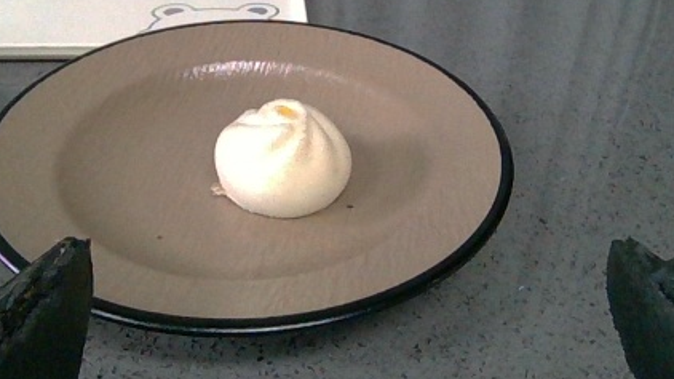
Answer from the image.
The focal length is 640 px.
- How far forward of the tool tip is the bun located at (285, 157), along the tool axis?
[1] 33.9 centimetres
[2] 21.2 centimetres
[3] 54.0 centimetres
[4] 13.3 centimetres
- 4
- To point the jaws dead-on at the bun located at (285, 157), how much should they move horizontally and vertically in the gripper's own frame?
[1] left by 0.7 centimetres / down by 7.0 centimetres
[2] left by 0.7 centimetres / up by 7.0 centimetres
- 1
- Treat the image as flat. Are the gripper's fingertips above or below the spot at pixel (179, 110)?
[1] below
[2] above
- 1
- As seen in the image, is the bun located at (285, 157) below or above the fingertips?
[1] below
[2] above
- 2
